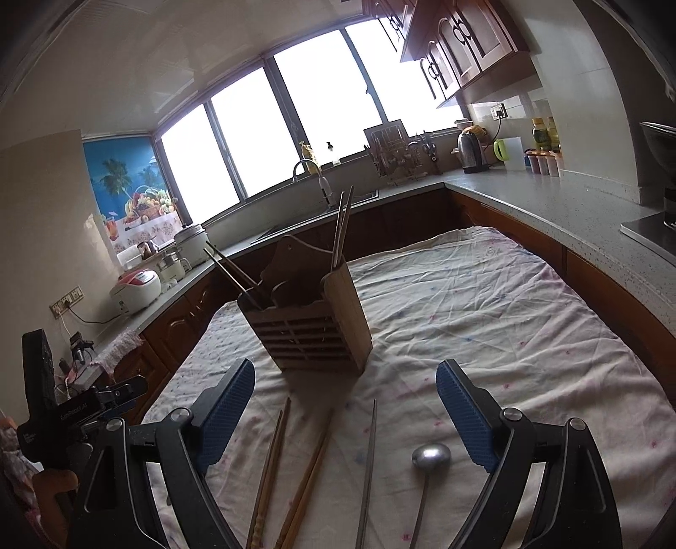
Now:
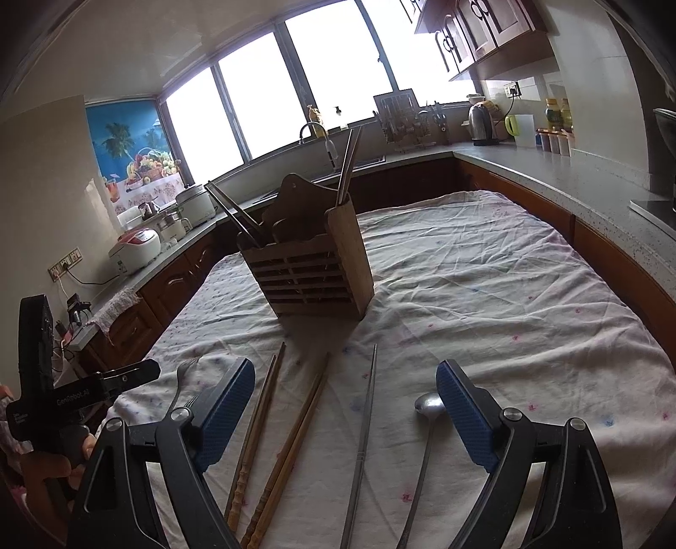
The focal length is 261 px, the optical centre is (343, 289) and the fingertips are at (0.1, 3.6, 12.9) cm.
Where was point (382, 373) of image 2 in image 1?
[381, 427]
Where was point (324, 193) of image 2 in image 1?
[319, 254]
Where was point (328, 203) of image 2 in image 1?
[323, 264]
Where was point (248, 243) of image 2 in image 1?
[249, 305]
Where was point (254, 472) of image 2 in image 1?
[270, 518]
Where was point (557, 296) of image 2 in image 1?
[548, 338]
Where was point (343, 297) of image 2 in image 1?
[343, 355]
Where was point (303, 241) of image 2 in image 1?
[301, 306]
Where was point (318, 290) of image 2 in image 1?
[318, 349]
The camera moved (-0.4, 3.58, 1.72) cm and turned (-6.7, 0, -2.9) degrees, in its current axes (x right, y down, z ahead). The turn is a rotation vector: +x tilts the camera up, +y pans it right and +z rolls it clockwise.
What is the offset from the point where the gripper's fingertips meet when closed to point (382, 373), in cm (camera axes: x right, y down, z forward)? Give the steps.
Match in image 1: (381, 427)
Lens distortion: too large to triangulate
Depth ≈ 24.3 cm
Right of the camera ≈ 3.8 cm
Down from the camera ≈ 8.1 cm
Offset = (right, down, depth) − fingertips = (3.8, 8.1, 24.3) − (0.1, 3.6, 12.9) = (3.7, 4.5, 11.4) cm
Between the fingers? no
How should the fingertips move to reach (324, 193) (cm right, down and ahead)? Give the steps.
Match in image 1: (319, 254)
Lens distortion: too large to triangulate
Depth ≈ 30.9 cm
Right of the camera ≈ -2.3 cm
Down from the camera ≈ -12.0 cm
Offset = (right, down, depth) − fingertips = (-2.3, -12.0, 30.9) − (0.1, 3.6, 12.9) = (-2.4, -15.6, 18.0) cm
Between the fingers? no
